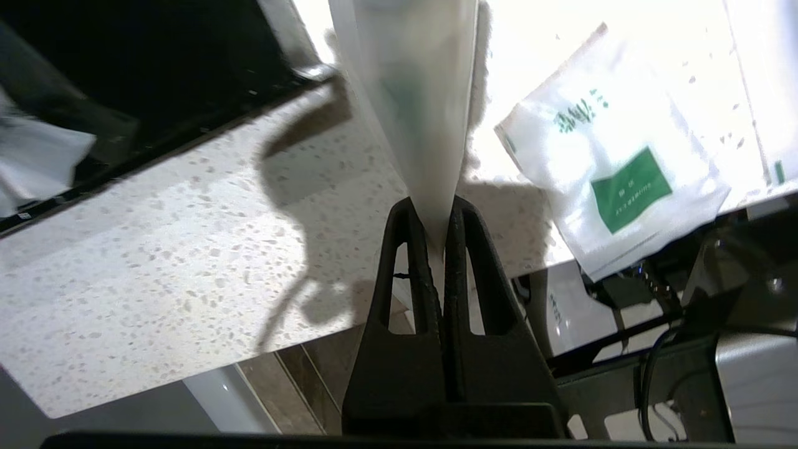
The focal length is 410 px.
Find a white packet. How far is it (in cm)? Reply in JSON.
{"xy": [602, 145], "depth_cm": 16.0}
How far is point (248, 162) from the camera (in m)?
0.191
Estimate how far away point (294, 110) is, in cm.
18.0
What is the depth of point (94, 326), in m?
0.231
